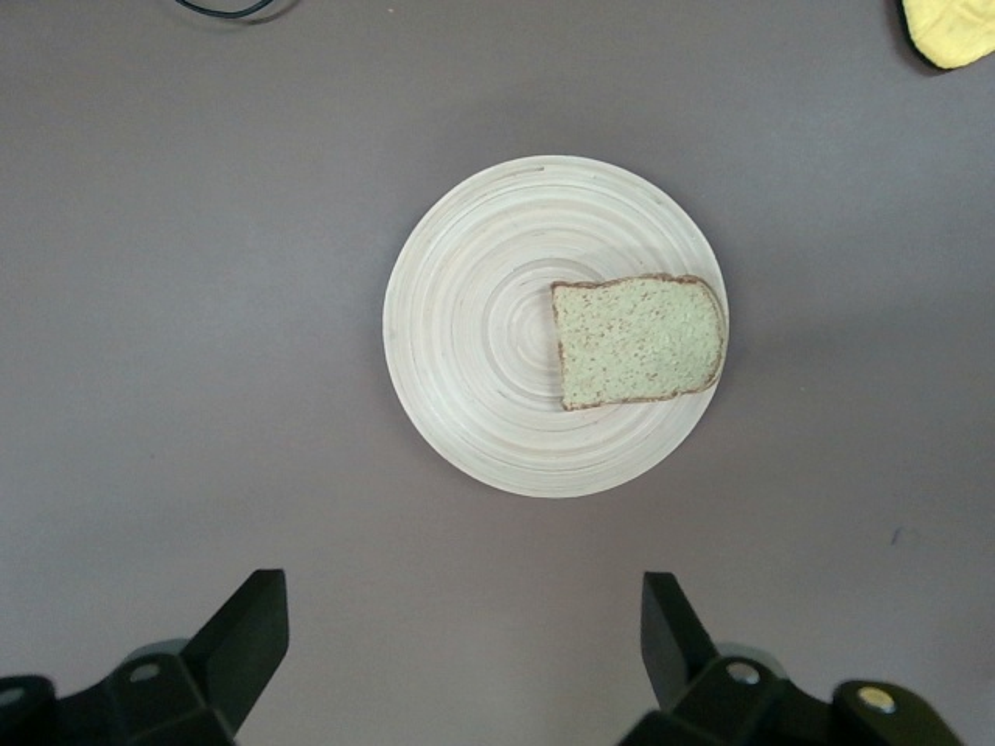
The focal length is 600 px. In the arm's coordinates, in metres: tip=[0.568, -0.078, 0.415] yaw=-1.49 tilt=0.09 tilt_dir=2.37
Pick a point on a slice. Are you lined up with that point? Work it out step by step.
Slice: at (641, 338)
Going straight down, the gripper lands at: (520, 381)
Gap right in the image: about 0.107 m
Gap up in the image: about 0.043 m
Image right, in the arm's axes = (cos(yaw), sin(yaw)) = (cos(-1.49), sin(-1.49)) = (0.081, -0.997)
Image up, in the arm's axes = (-sin(yaw), cos(yaw)) = (0.997, 0.081)
Move = gap right * image right + gap up * image up = 0.107 * (0.081, -0.997) + 0.043 * (0.997, 0.081) = (0.052, -0.103) m
Goal = tip + move = (0.568, -0.078) + (0.052, -0.103) = (0.620, -0.181) m
Distance to move = sqrt(0.052^2 + (-0.103)^2) = 0.115 m
Lined up (within 0.02 m)? 0.115 >= 0.02, so no
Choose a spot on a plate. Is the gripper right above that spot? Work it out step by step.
Plate: at (526, 224)
Going straight down, the gripper lands at: (520, 381)
Gap right in the image: about 0.008 m
Gap up in the image: about 0.143 m
Image right, in the arm's axes = (cos(yaw), sin(yaw)) = (cos(-1.49), sin(-1.49)) = (0.081, -0.997)
Image up, in the arm's axes = (-sin(yaw), cos(yaw)) = (0.997, 0.081)
Move = gap right * image right + gap up * image up = 0.008 * (0.081, -0.997) + 0.143 * (0.997, 0.081) = (0.143, 0.004) m
Goal = tip + move = (0.568, -0.078) + (0.143, 0.004) = (0.711, -0.074) m
Distance to move = sqrt(0.143^2 + 0.004^2) = 0.143 m
Lined up (within 0.02 m)? 0.143 >= 0.02, so no
